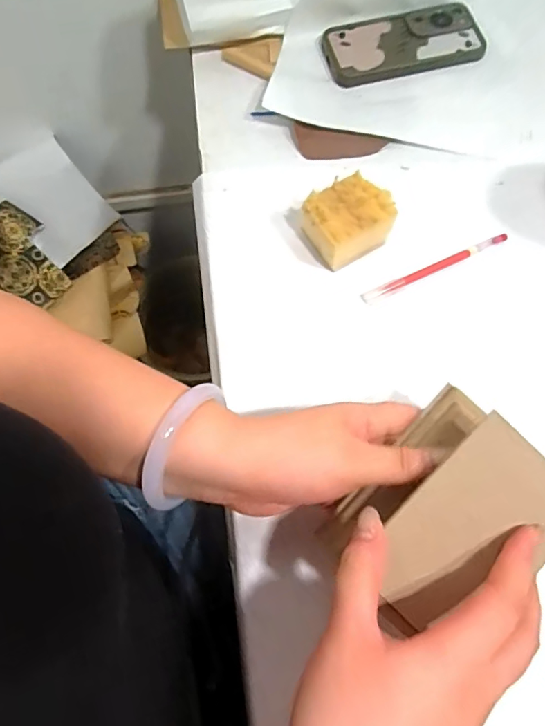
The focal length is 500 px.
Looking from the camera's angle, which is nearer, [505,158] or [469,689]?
[469,689]

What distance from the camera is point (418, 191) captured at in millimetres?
468

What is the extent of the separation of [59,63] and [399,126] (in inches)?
16.82

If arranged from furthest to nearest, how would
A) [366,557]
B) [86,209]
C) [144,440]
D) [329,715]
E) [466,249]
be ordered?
[86,209]
[466,249]
[144,440]
[366,557]
[329,715]

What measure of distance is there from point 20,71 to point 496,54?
55.5cm

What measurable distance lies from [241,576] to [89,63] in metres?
0.622

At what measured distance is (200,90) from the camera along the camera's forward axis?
0.521 meters

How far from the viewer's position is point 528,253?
17.52 inches

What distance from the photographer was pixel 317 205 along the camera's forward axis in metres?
0.415

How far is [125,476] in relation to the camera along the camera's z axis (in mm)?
317

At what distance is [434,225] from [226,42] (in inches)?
11.94

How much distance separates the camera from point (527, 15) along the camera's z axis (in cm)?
53.6

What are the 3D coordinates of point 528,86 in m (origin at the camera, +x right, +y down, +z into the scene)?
(0.264, -0.286, 0.512)

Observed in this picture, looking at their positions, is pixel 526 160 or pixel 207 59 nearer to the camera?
pixel 526 160

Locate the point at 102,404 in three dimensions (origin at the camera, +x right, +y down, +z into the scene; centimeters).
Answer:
(-10.2, 2.5, 30.1)

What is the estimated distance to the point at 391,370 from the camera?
412 mm

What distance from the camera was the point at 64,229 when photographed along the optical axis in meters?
0.782

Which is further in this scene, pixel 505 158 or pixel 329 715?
pixel 505 158

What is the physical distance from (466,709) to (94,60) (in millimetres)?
726

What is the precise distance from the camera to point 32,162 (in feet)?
2.377

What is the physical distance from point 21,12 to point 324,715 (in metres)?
0.670

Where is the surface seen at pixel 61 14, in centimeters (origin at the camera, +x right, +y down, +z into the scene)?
(-22.8, -37.6, 53.9)

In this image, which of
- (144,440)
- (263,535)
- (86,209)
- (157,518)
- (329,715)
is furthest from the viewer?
(86,209)
